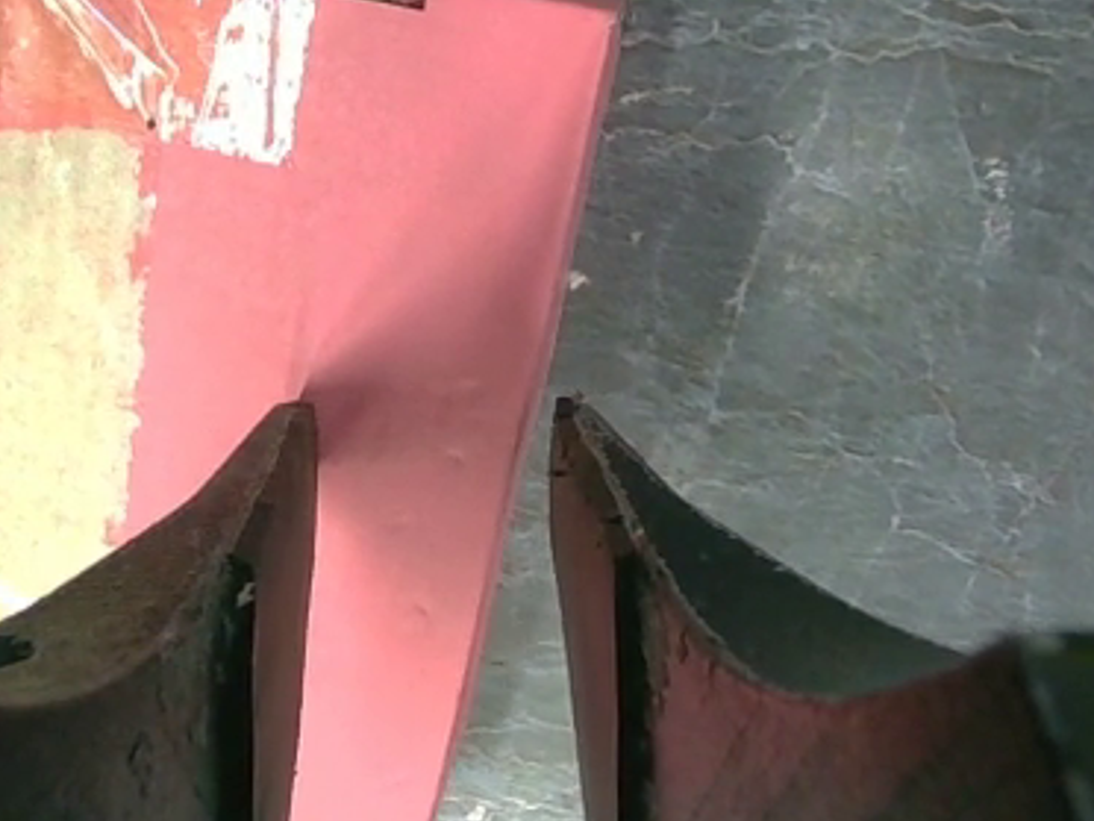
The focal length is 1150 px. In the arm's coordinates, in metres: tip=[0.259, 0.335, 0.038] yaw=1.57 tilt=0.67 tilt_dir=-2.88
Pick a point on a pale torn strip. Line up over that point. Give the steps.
Pale torn strip: pixel (60, 210)
Spot straight below the gripper: (433, 433)
Error right in the image ≈ -0.048 m
Error up in the image ≈ 0.029 m
Image right, in the arm's axes = (cos(yaw), sin(yaw)) = (cos(1.57), sin(1.57)) = (0.001, 1.000)
Image up, in the arm's axes = (-sin(yaw), cos(yaw)) = (-1.000, 0.001)
Move = error right × image right + error up × image up = -0.048 × (0.001, 1.000) + 0.029 × (-1.000, 0.001) = (-0.029, -0.048) m
New position = tip + move = (0.259, 0.335) + (-0.029, -0.048) = (0.230, 0.287) m
Distance to move = √((-0.029)² + (-0.048)²) = 0.056 m
Lined up before the move (within 0.02 m)? 0.056 ≥ 0.02, so no
